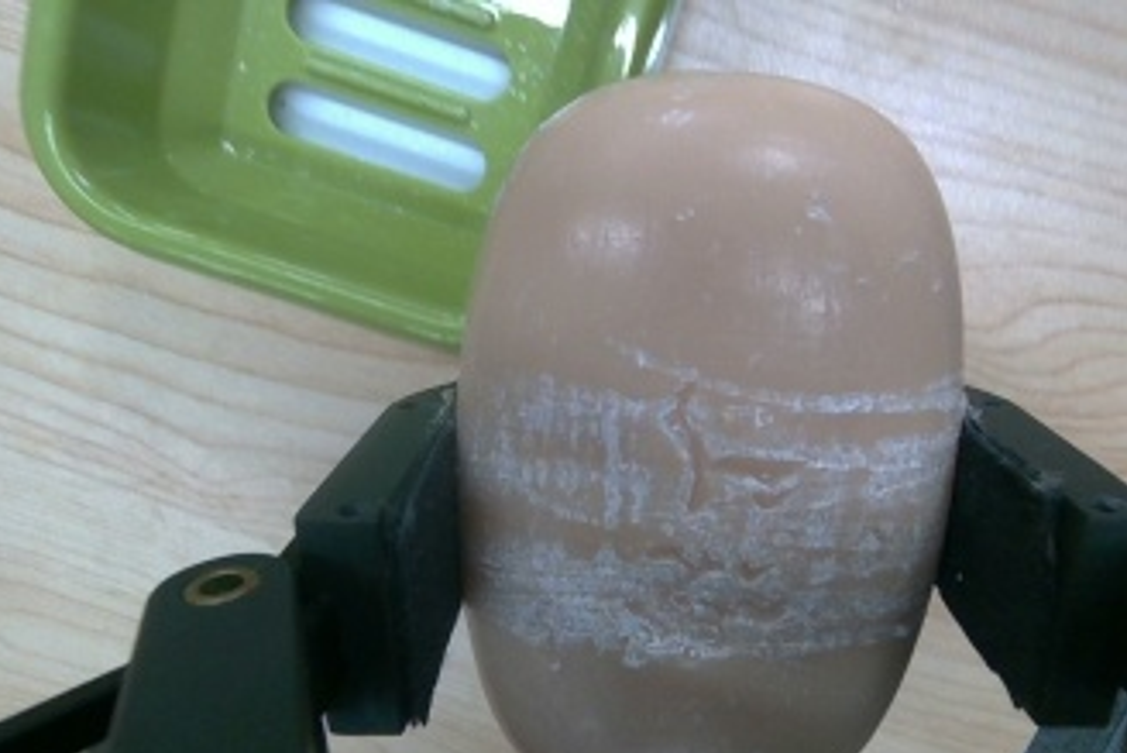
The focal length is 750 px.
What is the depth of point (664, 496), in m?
0.075
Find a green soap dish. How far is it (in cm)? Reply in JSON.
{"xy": [280, 139], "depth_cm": 14.4}
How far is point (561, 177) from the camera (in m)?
0.075
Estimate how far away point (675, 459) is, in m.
0.074
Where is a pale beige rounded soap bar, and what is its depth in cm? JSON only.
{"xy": [709, 376], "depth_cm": 7.3}
